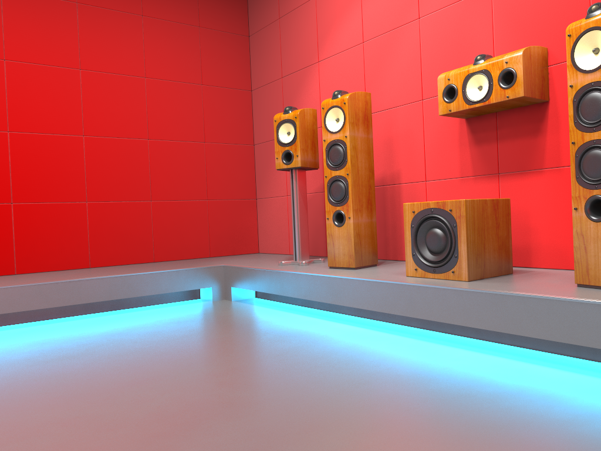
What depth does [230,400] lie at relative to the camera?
64.2 inches

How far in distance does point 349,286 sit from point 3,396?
5.08 ft

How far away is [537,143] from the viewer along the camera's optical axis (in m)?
2.62

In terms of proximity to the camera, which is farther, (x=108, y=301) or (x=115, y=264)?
(x=115, y=264)

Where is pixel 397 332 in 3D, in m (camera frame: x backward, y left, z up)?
(-2.47, -0.46, -0.51)

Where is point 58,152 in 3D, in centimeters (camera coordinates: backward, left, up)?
(-382, 177, 53)

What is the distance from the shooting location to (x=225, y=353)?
2215 millimetres

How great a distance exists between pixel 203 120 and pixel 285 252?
1353mm

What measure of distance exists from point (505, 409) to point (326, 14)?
127 inches

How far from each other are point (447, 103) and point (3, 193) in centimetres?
300

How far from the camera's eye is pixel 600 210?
195 centimetres

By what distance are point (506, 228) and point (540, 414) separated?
1.20m

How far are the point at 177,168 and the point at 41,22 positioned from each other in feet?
4.71

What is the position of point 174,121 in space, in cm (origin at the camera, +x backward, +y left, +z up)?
(-436, 105, 87)

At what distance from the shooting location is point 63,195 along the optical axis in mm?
3842

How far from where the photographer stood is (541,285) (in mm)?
2066

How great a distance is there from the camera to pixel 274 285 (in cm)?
319

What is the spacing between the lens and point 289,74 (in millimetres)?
4321

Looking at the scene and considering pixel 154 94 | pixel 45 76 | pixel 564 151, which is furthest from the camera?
pixel 154 94

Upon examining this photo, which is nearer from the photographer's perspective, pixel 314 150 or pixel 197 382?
pixel 197 382

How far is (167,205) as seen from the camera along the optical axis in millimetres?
4312

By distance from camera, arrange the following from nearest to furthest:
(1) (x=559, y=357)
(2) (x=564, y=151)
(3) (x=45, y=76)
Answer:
1. (1) (x=559, y=357)
2. (2) (x=564, y=151)
3. (3) (x=45, y=76)

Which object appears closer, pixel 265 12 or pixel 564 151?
pixel 564 151
